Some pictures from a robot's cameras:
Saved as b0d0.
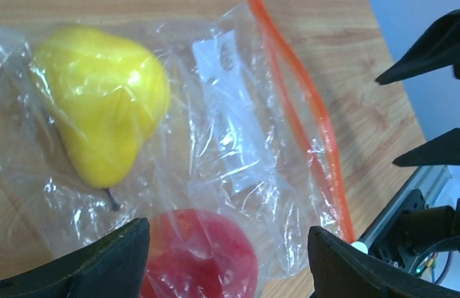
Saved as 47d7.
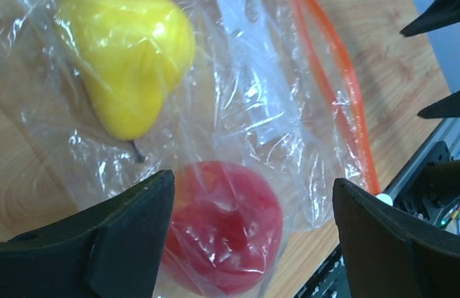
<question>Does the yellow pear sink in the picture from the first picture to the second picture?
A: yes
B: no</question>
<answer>B</answer>
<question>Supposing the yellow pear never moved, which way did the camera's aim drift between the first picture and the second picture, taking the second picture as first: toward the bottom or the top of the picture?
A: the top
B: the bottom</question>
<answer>A</answer>
